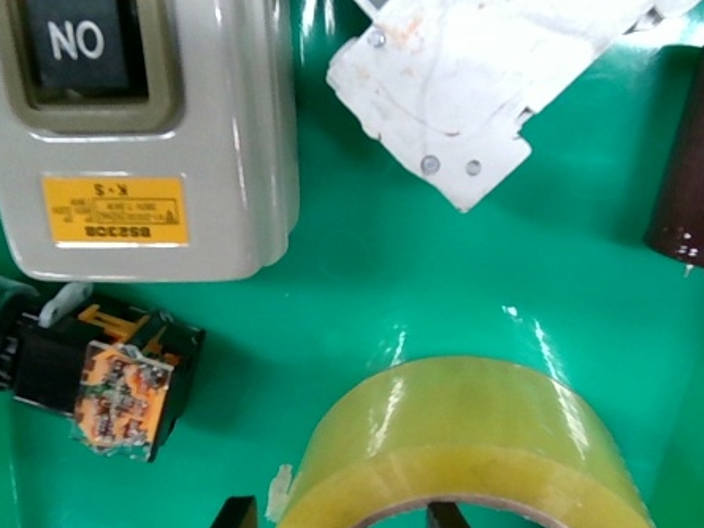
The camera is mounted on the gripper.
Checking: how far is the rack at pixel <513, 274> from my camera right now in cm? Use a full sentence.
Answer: This image doesn't seem to have a rack in it.
Give me the depth of the tape at pixel <465, 463>. In cm, please. Use a full sentence.
Answer: The camera is separated from the tape at pixel <465, 463> by 13.8 centimetres.
quick q: the spot at <176, 198> under 5.6 centimetres from the cam? Return a boolean.
Answer: False
Find the distance between the green tray at pixel <425, 306> and the camera. In cm, please. Use a full sentence.
Answer: Along the camera's viewing axis, the green tray at pixel <425, 306> is 18.2 centimetres out.
Estimate the distance that separates the white breaker at pixel <505, 19> and the spot at <498, 225>. In cm, please. Use a full sentence.
Answer: distance from the white breaker at pixel <505, 19> to the spot at <498, 225> is roughly 6.2 centimetres
What distance is the spot at <172, 162> from the camera at in cm? Use a full sentence.
Answer: The spot at <172, 162> lies at roughly 12.7 centimetres from the camera.
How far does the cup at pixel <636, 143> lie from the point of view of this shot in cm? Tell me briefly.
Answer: I can't tell, because I don't see any cup.
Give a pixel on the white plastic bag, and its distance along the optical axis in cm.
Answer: No white plastic bag in view, so I can't say.
